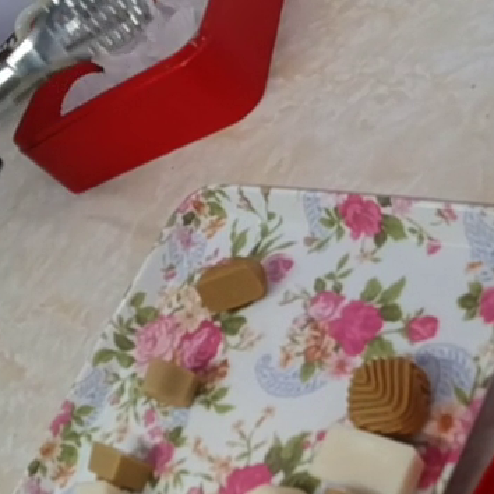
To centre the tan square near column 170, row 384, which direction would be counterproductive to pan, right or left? right
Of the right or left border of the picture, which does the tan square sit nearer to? left
